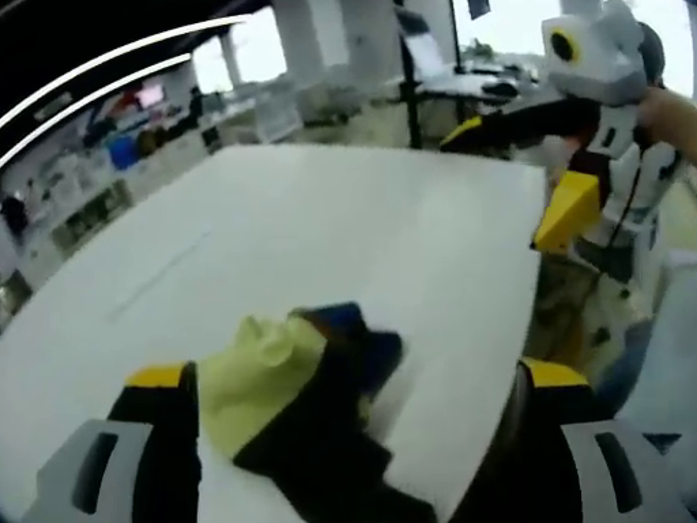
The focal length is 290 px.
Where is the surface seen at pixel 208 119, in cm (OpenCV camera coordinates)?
(-138.5, -137.4, 235.4)

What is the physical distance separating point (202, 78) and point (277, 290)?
24.111 feet

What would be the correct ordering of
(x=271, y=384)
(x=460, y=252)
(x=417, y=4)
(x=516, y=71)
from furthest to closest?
(x=417, y=4) → (x=516, y=71) → (x=460, y=252) → (x=271, y=384)

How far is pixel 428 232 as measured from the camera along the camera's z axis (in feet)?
1.385

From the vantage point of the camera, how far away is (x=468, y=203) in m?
0.458

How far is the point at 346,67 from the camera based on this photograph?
3.062 metres

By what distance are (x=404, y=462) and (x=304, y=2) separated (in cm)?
463.6

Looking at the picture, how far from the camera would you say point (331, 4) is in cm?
303.3

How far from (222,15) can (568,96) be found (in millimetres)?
6404

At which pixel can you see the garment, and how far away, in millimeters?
[302,421], 194 millimeters

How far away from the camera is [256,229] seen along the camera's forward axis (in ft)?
1.715

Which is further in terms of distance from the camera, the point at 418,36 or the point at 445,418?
the point at 418,36

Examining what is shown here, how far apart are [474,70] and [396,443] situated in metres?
1.623

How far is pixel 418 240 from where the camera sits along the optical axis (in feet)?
1.352

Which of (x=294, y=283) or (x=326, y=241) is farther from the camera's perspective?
(x=326, y=241)

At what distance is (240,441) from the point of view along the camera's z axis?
19.1 cm

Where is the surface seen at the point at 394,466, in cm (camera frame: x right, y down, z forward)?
(3.7, 17.2, 19.5)

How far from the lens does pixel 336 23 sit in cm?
326.2
